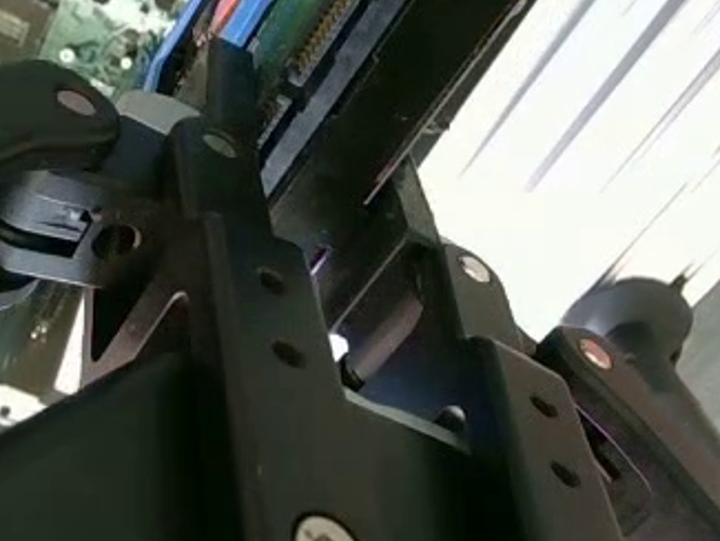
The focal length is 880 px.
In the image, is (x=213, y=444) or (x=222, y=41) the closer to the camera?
(x=213, y=444)

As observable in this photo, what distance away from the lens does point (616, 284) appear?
0.558m

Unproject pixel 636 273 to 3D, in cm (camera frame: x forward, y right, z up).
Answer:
(55.8, 16.3, -0.1)

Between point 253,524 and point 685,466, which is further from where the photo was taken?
point 685,466

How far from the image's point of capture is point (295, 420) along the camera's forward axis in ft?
0.249

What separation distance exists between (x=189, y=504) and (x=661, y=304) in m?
0.530

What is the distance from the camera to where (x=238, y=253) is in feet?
0.301

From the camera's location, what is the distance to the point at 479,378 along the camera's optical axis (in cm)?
10.1

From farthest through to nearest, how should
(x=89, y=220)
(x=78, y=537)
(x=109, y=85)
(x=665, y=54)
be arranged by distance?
1. (x=665, y=54)
2. (x=109, y=85)
3. (x=89, y=220)
4. (x=78, y=537)

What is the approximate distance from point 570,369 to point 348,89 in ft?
0.164

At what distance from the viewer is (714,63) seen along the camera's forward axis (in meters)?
0.477

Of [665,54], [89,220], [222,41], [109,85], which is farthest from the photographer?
[665,54]

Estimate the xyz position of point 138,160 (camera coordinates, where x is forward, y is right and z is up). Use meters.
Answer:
(0.110, -0.029, 0.014)

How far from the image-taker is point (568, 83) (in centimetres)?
47.7

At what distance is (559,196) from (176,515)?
0.472 m

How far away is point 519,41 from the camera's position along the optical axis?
1.511 ft

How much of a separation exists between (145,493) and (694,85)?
0.471 m

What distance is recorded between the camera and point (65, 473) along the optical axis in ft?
0.220

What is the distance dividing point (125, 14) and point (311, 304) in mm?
367

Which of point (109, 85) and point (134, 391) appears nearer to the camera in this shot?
point (134, 391)

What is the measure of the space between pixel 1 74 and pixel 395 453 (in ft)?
0.208

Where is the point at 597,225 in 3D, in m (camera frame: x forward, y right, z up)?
(0.533, 0.135, 0.027)

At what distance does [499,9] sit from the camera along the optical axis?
125 millimetres
